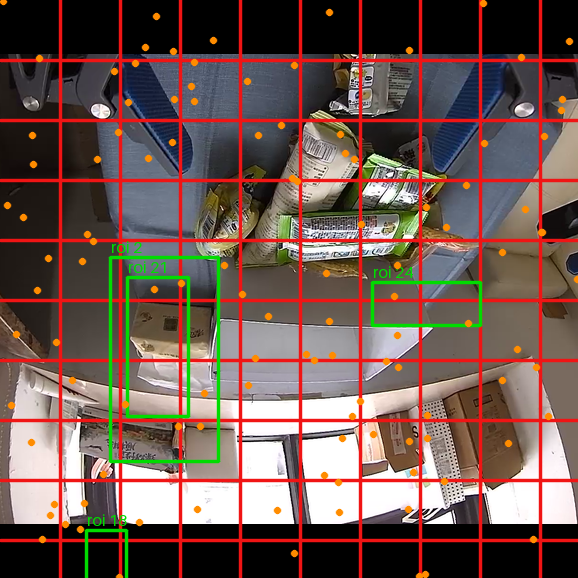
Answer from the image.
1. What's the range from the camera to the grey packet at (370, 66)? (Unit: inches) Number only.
6
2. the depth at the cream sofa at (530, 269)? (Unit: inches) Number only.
34
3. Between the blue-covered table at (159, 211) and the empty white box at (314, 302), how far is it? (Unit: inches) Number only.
9
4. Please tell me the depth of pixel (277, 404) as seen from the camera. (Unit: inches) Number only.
23
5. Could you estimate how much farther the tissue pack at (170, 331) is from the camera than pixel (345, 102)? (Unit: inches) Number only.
10
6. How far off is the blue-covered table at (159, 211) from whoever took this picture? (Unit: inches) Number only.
13
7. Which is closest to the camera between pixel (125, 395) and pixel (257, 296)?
pixel (257, 296)
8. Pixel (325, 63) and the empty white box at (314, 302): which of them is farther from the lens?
empty white box at (314, 302)
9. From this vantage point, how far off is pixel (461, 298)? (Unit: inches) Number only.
32
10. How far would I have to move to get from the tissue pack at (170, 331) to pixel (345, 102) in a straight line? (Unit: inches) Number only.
16
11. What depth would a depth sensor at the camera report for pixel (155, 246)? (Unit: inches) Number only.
14
